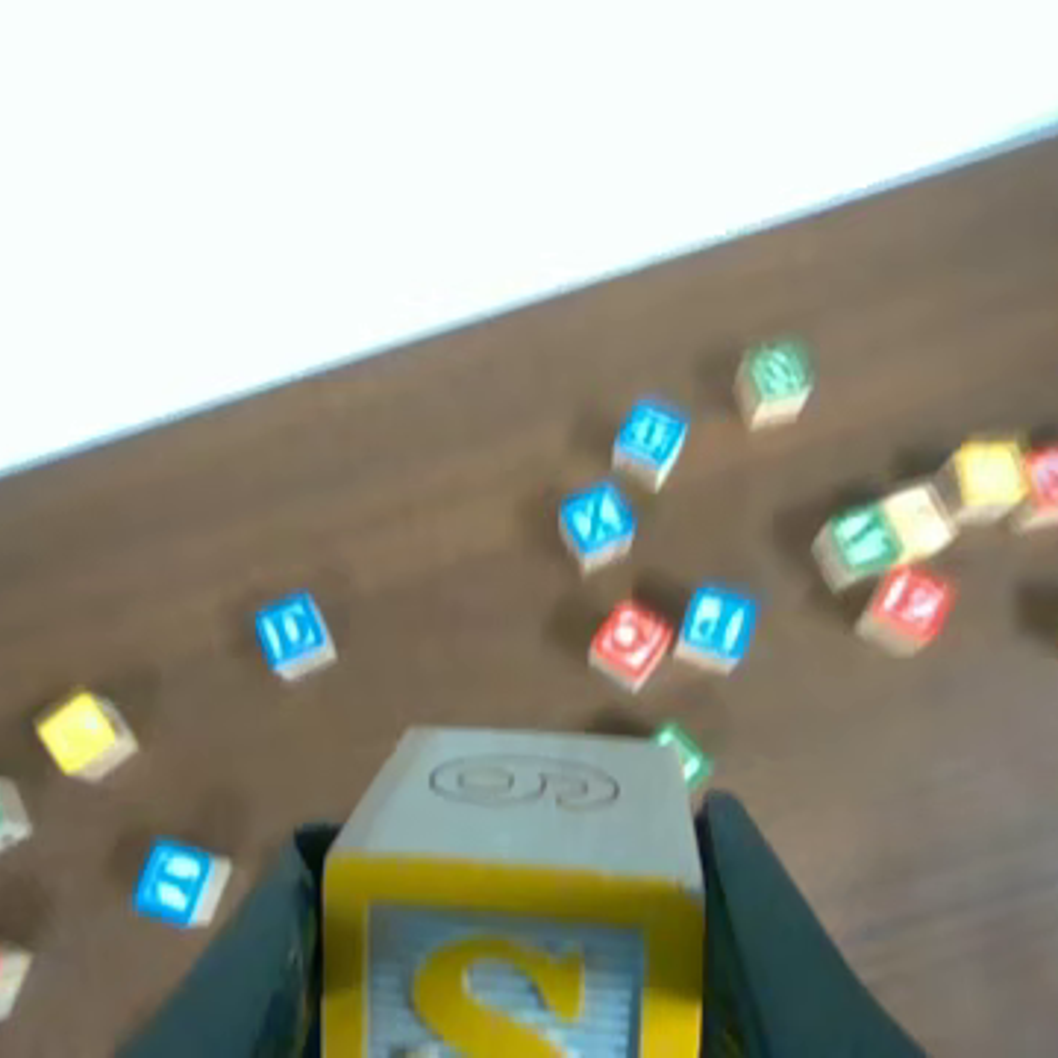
3.3 inches of clearance, enough for the red-lettered cube located at (x=906, y=615)?

yes

What's the distance to the red-lettered cube located at (x=906, y=615) from the camera position? (Unit: inches) Answer in a sentence.

In camera coordinates, the red-lettered cube located at (x=906, y=615) has a depth of 18.5 inches.

Guess how far the blue cube located at (x=292, y=630) is from the lens. (Unit: inches) Answer in a sentence.

The blue cube located at (x=292, y=630) is at a depth of 19.4 inches.

Measure the straight-line distance from the red-lettered cube located at (x=906, y=615) to the blue cube located at (x=292, y=630). (Unit: inches) Answer in a sentence.

From the red-lettered cube located at (x=906, y=615) to the blue cube located at (x=292, y=630) it is 12.2 inches.

